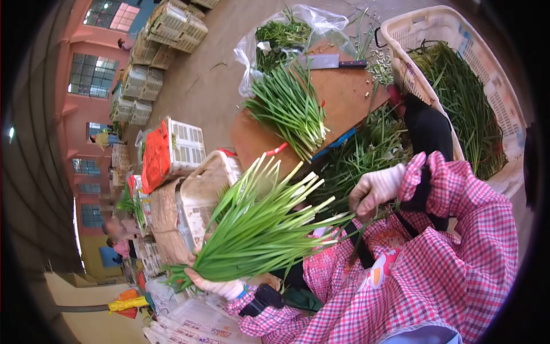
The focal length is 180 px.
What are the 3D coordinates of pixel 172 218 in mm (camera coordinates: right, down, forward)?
(-669, 352, 1055)

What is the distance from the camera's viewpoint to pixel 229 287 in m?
0.299

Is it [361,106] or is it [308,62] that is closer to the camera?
[361,106]

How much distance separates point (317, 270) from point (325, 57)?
0.713 m

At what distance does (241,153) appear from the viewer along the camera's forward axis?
75.3cm

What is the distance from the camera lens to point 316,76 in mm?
566

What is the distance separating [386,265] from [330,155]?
0.487 meters

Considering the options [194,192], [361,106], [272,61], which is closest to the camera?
[361,106]

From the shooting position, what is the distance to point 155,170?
1.195 meters

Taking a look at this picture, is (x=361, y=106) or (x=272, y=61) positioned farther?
(x=272, y=61)

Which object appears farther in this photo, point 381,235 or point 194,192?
point 194,192

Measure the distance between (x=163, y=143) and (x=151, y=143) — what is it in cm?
33.8

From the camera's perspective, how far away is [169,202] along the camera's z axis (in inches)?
42.34

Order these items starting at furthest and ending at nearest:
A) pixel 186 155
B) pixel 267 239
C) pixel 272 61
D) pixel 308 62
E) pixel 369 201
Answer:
pixel 186 155
pixel 272 61
pixel 308 62
pixel 267 239
pixel 369 201

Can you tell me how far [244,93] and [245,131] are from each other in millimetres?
223

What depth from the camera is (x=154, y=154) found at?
1214mm

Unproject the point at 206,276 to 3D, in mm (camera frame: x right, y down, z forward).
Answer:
(-132, 229, 303)

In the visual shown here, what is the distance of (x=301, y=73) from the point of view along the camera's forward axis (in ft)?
1.949

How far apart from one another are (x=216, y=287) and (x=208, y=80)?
1701mm

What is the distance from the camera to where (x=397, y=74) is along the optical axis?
0.506 meters

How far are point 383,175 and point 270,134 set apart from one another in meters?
0.463

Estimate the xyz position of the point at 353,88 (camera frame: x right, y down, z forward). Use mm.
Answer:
(273, -260, 486)

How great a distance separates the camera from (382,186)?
26.6cm
